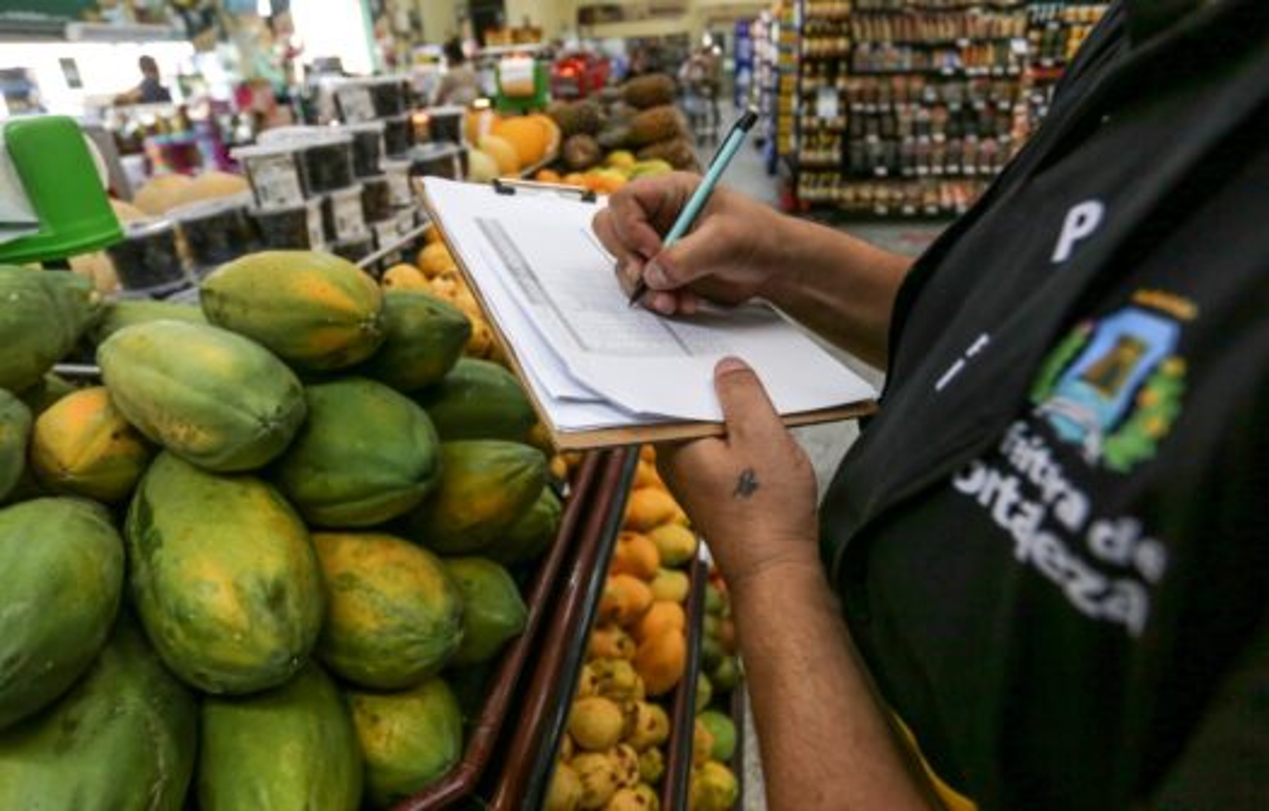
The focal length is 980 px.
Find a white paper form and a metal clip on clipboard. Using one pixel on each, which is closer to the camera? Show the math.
White paper form: at (621, 334), depth ≈ 58.4 cm
Metal clip on clipboard: at (544, 189), depth ≈ 84.3 cm
Comparison: 58.4 < 84.3
Closer: white paper form
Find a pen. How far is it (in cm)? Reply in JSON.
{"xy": [703, 189], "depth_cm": 64.3}
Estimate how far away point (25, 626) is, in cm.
39.5
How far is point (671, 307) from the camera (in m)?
0.64
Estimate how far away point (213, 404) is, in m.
0.45
